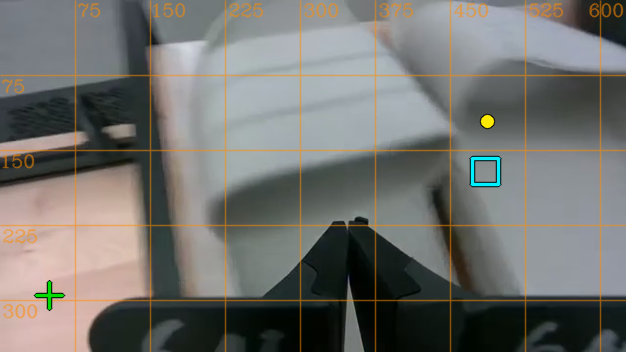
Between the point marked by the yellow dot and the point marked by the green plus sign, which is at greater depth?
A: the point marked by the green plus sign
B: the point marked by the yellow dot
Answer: A: the point marked by the green plus sign
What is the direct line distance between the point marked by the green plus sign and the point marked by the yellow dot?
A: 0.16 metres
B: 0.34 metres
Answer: B: 0.34 metres
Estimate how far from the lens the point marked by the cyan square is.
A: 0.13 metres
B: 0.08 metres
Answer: A: 0.13 metres
